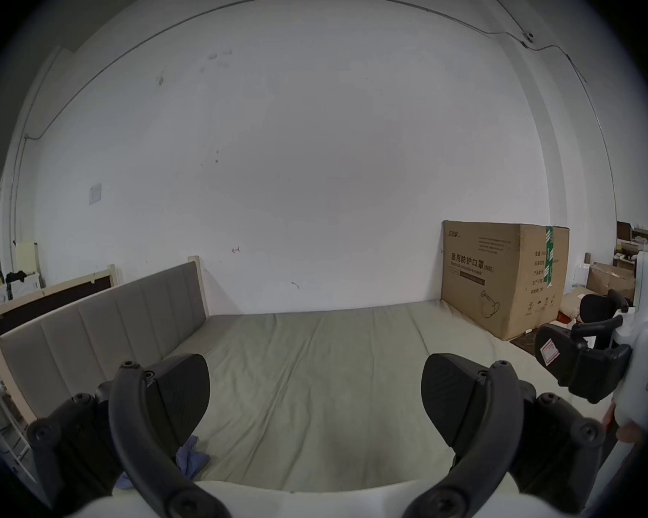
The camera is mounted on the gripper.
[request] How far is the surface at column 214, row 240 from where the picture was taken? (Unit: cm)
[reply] I'd estimate 112.1 centimetres.
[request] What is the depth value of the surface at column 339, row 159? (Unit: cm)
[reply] Estimated at 108.8 centimetres.
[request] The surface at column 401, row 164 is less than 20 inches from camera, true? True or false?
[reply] False.
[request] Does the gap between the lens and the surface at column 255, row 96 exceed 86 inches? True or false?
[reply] False.
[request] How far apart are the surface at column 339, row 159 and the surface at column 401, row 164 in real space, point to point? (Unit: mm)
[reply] Approximately 365 millimetres.
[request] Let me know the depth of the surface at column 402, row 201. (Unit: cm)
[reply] Roughly 114.0 centimetres from the viewpoint.
